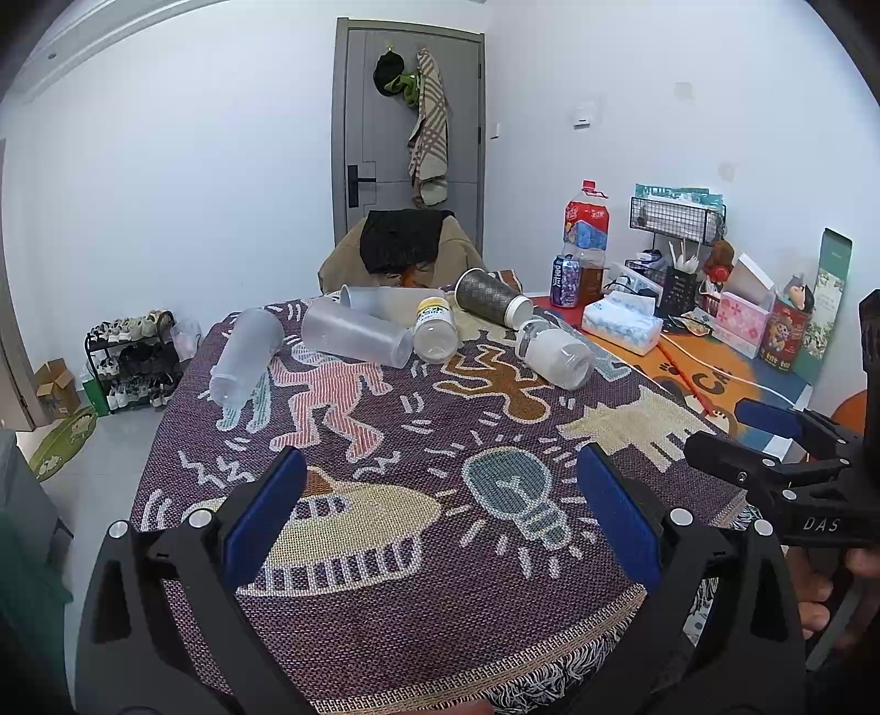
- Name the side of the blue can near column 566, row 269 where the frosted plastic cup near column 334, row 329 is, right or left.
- left
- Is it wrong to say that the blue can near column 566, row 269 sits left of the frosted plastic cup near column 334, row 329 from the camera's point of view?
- yes
